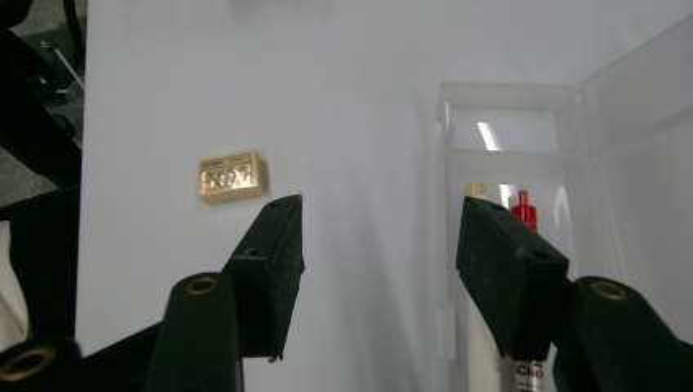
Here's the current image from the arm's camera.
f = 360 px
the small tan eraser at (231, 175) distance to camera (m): 0.19
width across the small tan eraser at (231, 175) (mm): 24
